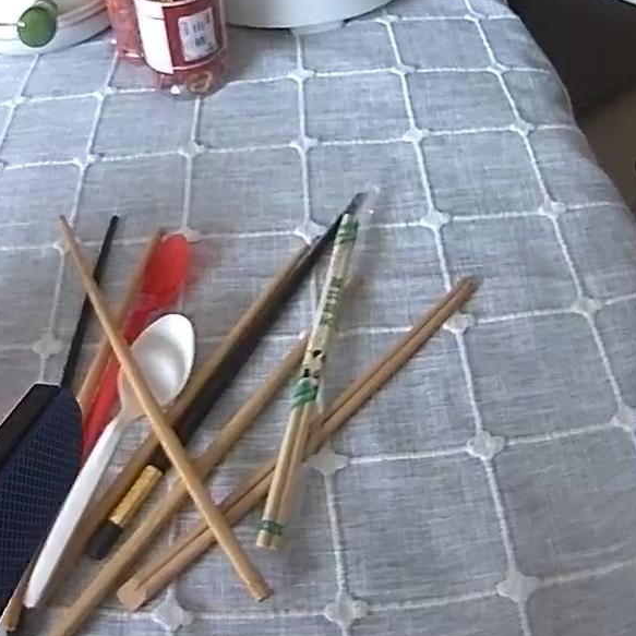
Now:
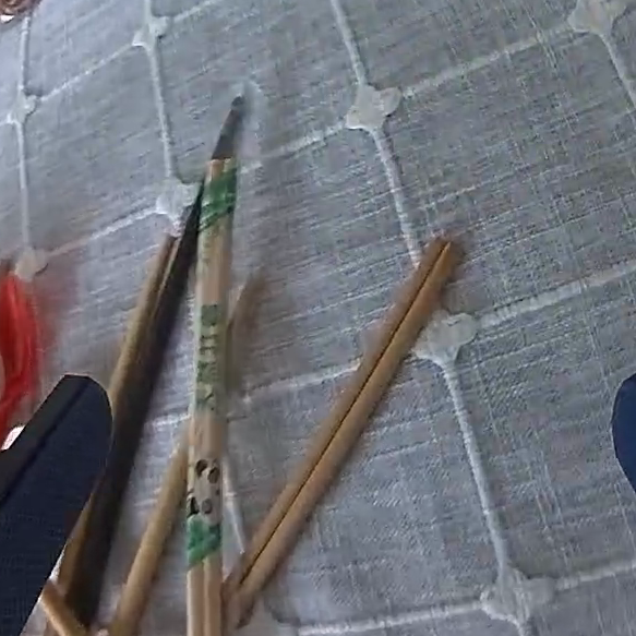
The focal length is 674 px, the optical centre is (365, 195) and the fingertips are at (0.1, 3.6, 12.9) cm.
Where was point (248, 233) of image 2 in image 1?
[356, 257]
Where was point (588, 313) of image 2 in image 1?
[530, 325]
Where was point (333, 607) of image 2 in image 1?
[377, 444]
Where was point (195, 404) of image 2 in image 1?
[318, 323]
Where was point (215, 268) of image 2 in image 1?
[342, 262]
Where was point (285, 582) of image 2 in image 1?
[347, 431]
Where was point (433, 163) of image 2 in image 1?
[463, 251]
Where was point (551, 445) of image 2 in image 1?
[507, 377]
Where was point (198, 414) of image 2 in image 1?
[319, 327]
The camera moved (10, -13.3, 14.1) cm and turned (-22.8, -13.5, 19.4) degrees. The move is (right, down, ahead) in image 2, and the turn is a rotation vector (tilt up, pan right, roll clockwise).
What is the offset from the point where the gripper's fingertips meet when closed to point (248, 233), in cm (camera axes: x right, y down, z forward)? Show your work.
Match in image 1: (356, 257)
Lens distortion: small
With the camera's turn undone = (356, 257) rotated by (22.8, 13.5, -19.4) degrees = (494, -45)
Disparity in y = -45 - 233 = -278 px
Pixels from centre = -45 - 195 = -240 px
Depth = (focal length × move down - pixels from centre × move ahead) / disparity = (674 × (-13.3) - (-240) × 14.1) / (-278) = (-8964.2 - (-3384)) / (-278) = -5580.2 / (-278) = 20.1 cm
Right of the camera = (x - centre x) × depth / focal length = (248 - 365) × 20.1 / 674 = -3.5 cm
Down from the camera = (y - centre y) × depth / focal length = (233 - 195) × 20.1 / 674 = 1.1 cm
Offset = (right, down, depth) - fingertips = (-3.5, 1.1, 20.1) - (0.1, 3.6, 12.9) = (-3.6, -2.5, 7.2) cm
Between the fingers? no
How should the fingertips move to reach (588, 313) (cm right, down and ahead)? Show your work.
Match in image 1: (530, 325)
Lens distortion: small
With the camera's turn undone = (530, 325) rotated by (22.8, 13.5, -19.4) degrees = (708, -44)
Disparity in y = -44 - 313 = -357 px
Pixels from centre = -44 - 195 = -239 px
Depth = (focal length × move down - pixels from centre × move ahead) / disparity = (674 × (-13.3) - (-239) × 14.1) / (-357) = (-8964.2 - (-3369.9)) / (-357) = -5594.3 / (-357) = 15.7 cm
Right of the camera ≈ 5.5 cm
Down from the camera ≈ 2.9 cm
Offset = (right, down, depth) - fingertips = (5.5, 2.9, 15.7) - (0.1, 3.6, 12.9) = (5.4, -0.7, 2.8) cm
Between the fingers? no
